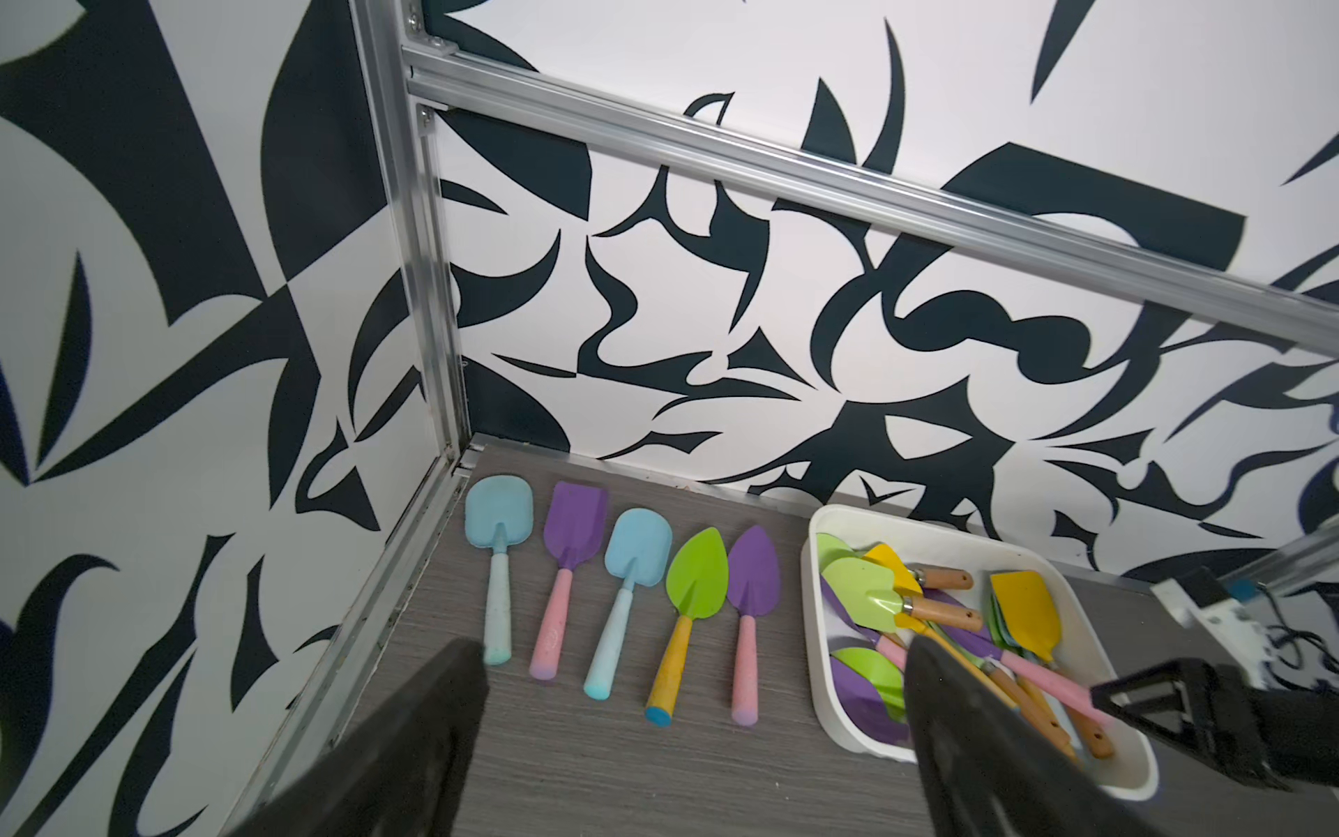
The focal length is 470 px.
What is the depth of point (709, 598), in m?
0.544
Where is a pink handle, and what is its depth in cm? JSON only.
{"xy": [555, 614], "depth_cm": 47.4}
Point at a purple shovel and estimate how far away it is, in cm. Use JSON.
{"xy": [579, 510], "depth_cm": 55.8}
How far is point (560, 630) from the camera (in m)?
0.465
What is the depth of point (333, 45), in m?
0.330
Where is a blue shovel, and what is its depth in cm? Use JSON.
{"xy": [499, 501], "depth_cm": 53.5}
